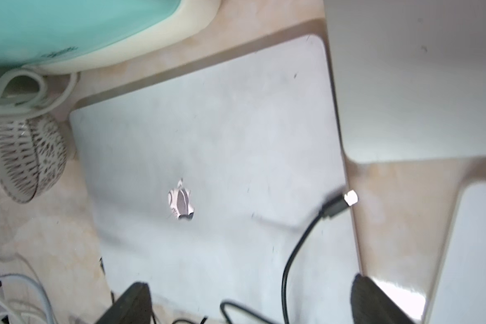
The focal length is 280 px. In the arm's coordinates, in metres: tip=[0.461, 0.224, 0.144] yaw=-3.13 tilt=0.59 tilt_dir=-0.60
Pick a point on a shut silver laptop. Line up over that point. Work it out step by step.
Shut silver laptop: pixel (205, 139)
Going straight down, the gripper lands at: (329, 198)
Offset right in the picture ~ -0.104 m
Offset up in the picture ~ 0.032 m
Picture right, in the arm's axes = (cos(yaw), sin(yaw)) = (cos(-3.13), sin(-3.13)) = (-1.000, -0.012)
Picture up, in the arm's axes = (-sin(yaw), cos(yaw)) = (0.012, -1.000)
Move = offset right * picture right + offset up * picture up = -0.104 * (-1.000, -0.012) + 0.032 * (0.012, -1.000) = (0.104, -0.031) m
Target = tip + move = (0.461, 0.224) + (0.104, -0.031) = (0.565, 0.193) m
Distance to move = sqrt(0.104**2 + (-0.031)**2) = 0.109 m
Lined up already (within 0.02 m)? 0.109 >= 0.02, so no
